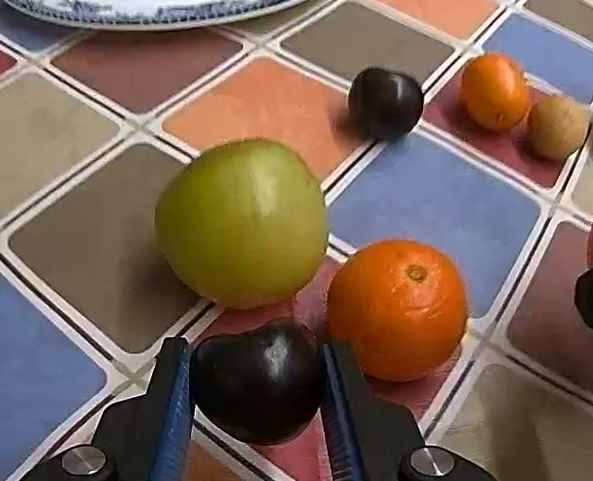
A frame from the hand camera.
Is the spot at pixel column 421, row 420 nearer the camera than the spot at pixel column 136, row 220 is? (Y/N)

Y.

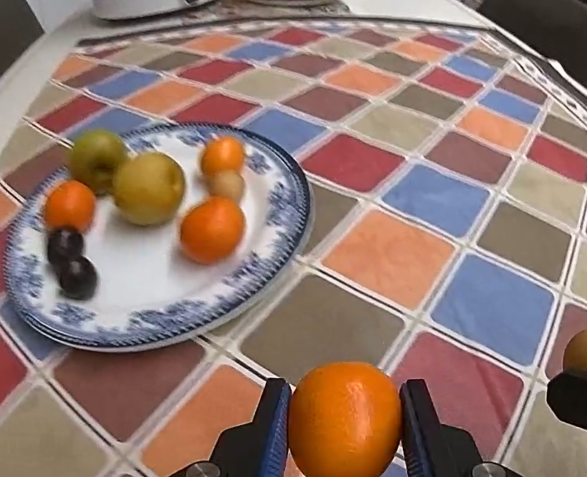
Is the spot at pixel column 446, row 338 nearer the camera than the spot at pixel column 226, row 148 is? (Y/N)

Y.

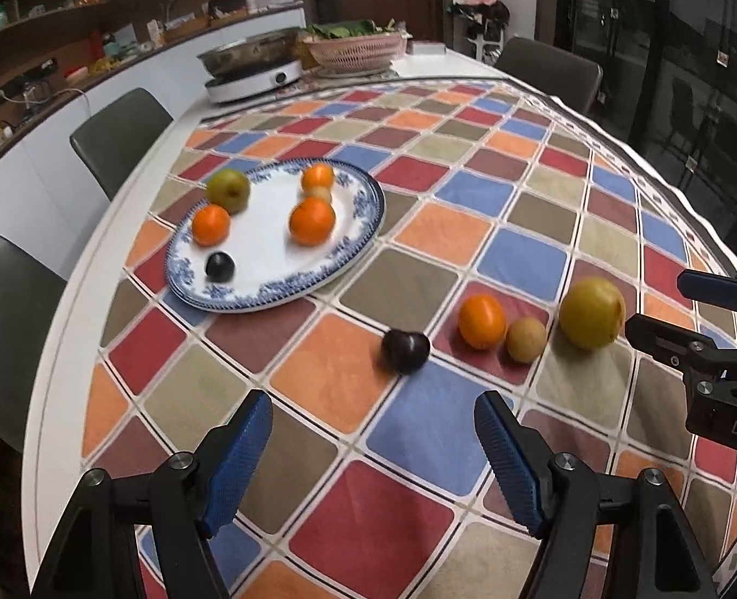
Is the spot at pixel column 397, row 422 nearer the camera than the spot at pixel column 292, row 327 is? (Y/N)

Y.

